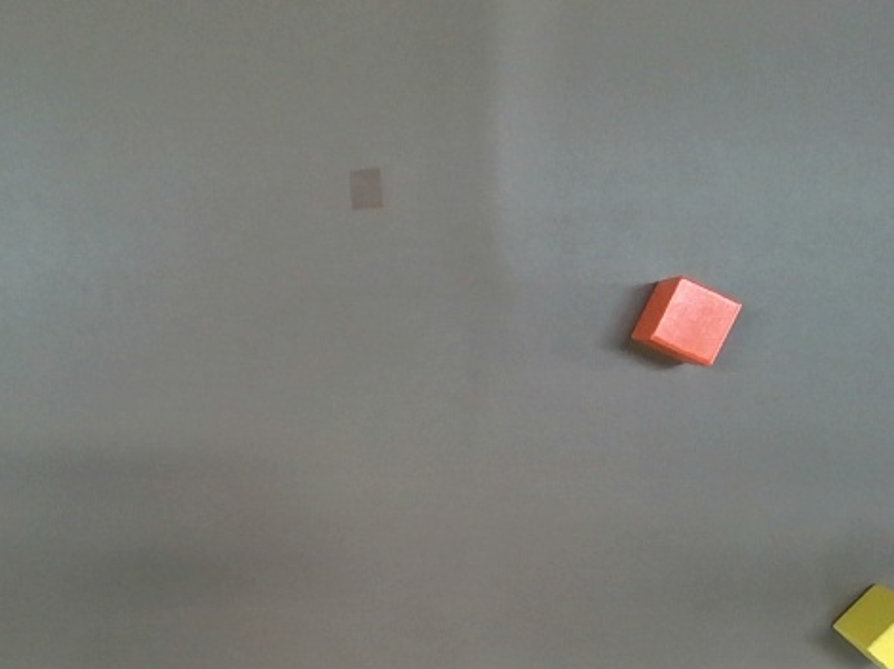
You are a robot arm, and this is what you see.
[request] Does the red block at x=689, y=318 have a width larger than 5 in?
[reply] Nope
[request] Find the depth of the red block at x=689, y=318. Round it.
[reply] 52 cm
